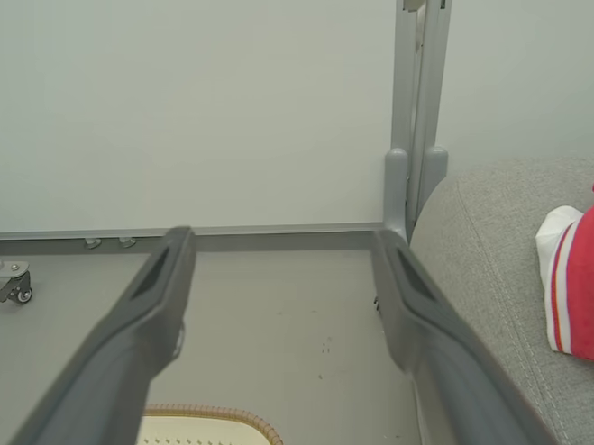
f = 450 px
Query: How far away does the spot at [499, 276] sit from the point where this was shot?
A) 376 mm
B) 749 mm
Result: A
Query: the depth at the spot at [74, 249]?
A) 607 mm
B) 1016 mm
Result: B
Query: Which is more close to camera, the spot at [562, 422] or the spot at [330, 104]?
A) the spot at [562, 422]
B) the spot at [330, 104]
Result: A
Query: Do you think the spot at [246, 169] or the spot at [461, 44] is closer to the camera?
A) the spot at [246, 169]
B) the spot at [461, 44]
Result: B
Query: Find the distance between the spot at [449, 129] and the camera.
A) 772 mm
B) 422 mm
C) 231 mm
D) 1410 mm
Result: A
